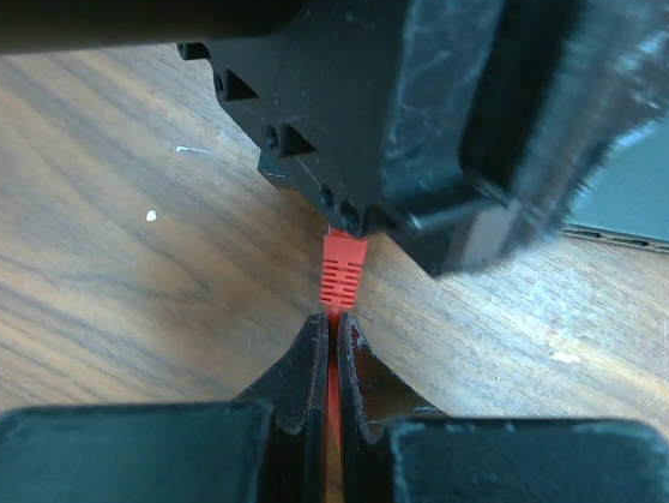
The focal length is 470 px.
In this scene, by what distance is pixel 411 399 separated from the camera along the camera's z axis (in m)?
0.09

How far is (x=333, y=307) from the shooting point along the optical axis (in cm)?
14.7

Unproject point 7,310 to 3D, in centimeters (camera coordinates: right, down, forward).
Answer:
(-11.8, 2.1, 16.9)

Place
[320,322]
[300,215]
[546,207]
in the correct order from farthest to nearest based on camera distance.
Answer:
[300,215], [320,322], [546,207]

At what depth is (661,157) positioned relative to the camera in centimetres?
14.1

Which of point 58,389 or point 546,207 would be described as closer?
point 546,207

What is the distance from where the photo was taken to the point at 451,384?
157 mm

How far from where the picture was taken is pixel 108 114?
170 millimetres

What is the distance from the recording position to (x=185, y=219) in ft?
0.55

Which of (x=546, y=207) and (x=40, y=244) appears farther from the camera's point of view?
(x=40, y=244)

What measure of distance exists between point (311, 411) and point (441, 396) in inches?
3.61

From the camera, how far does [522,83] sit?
4.8 centimetres

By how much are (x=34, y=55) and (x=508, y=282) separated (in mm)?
187

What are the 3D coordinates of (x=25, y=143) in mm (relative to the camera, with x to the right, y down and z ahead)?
(-112, -39, 171)

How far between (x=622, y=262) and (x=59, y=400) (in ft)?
0.66

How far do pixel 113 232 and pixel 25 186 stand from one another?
3.7cm

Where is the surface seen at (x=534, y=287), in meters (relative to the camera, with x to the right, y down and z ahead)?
(0.067, 0.012, 0.157)

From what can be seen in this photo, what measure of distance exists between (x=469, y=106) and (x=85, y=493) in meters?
0.05

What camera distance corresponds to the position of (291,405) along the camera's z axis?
8.1 centimetres

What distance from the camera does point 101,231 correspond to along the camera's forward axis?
6.62 inches

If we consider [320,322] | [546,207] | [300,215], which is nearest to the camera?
[546,207]

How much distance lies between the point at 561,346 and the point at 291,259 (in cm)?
9.6

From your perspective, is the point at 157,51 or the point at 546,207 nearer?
the point at 546,207
